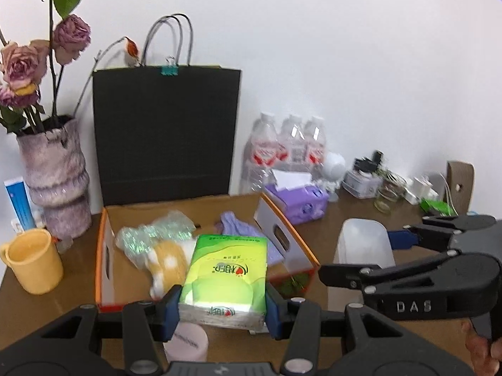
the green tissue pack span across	0.04 m
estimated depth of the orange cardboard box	0.37 m
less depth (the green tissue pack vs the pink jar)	the green tissue pack
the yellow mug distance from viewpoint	0.34 m
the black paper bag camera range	0.44 m
